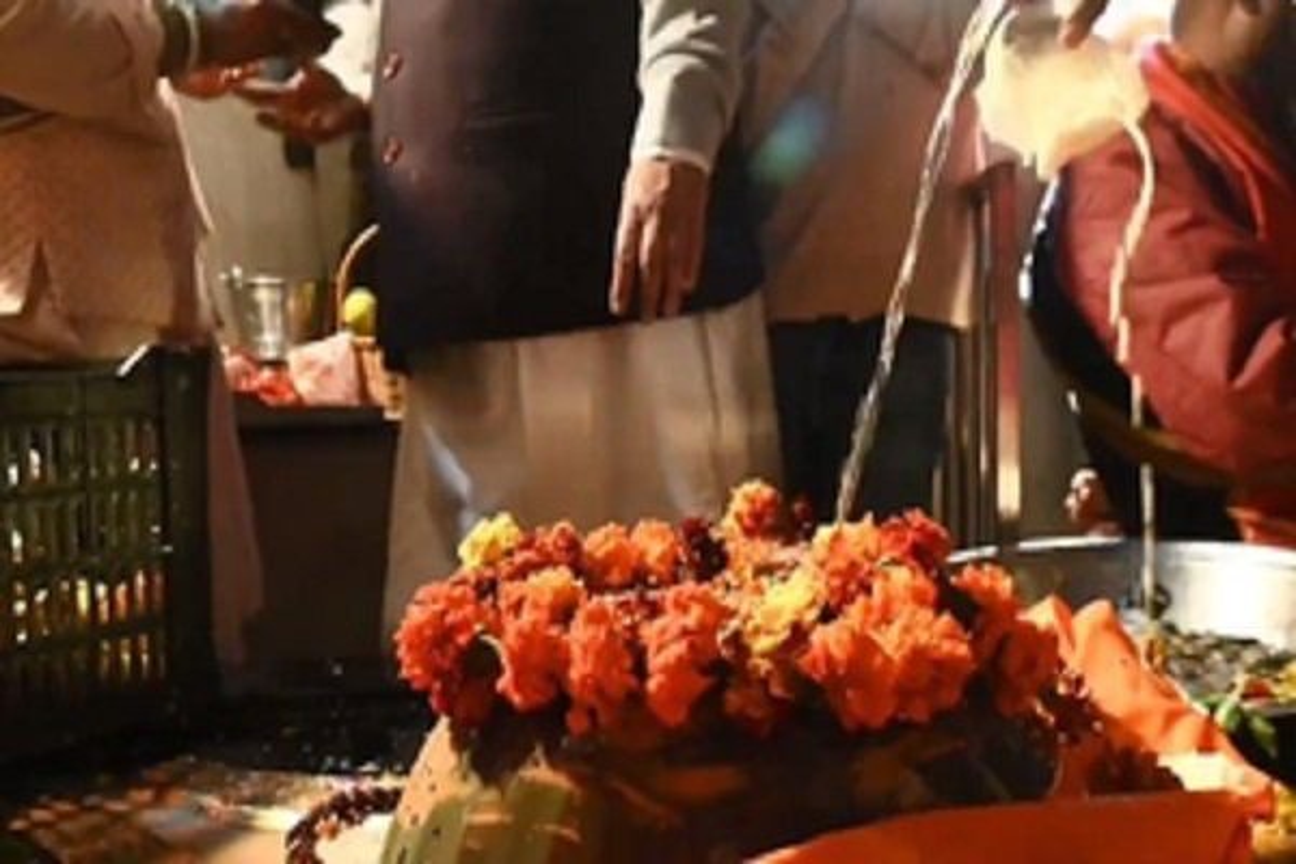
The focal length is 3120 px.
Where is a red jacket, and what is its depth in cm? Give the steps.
Pixel: (1197, 271)
Opposite edges: (1150, 55), (1288, 513)
Apparent span = √((1288 - 1150)² + (513 - 55)²) = 478 px
Physical span ≈ 54.3 cm
Depth = focal length · physical span / apparent span = 3120 · 54.3 / 478 = 354.4 cm
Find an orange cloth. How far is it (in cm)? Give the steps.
Pixel: (1141, 694)
Opposite edges: (1040, 603), (1271, 811)
Apparent span = √((1271 - 1040)² + (811 - 603)²) = 311 px
Physical span ≈ 22.0 cm
Depth = focal length · physical span / apparent span = 3120 · 22.0 / 311 = 220.7 cm
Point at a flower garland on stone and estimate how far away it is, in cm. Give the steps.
Pixel: (720, 625)
Opposite edges: (402, 625), (1050, 638)
Apparent span = √((1050 - 402)² + (638 - 625)²) = 648 px
Physical span ≈ 40.8 cm
Depth = focal length · physical span / apparent span = 3120 · 40.8 / 648 = 196.4 cm
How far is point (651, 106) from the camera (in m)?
3.17
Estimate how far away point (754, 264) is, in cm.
330.3
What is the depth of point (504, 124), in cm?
318.2
